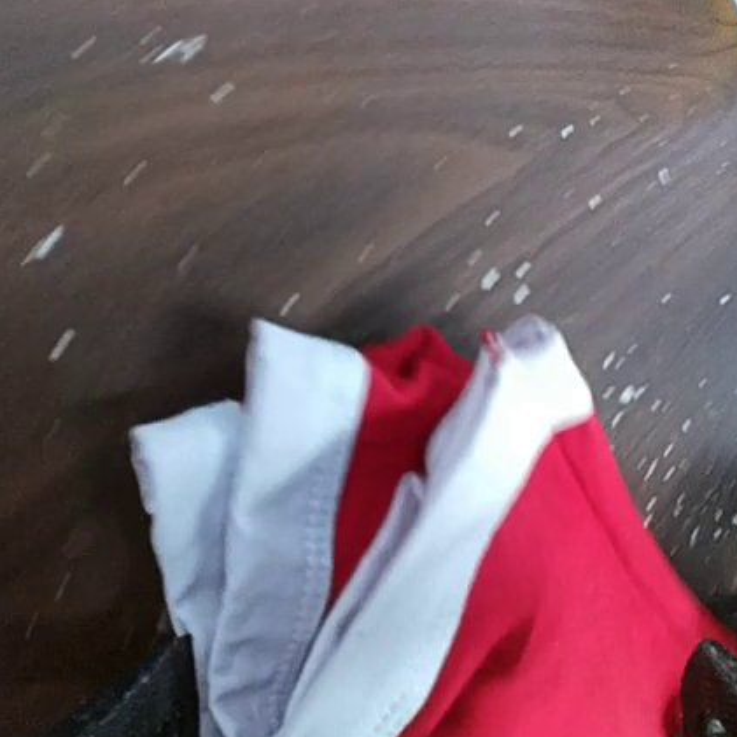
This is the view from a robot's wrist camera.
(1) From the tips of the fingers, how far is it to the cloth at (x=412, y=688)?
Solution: 0.5 centimeters.
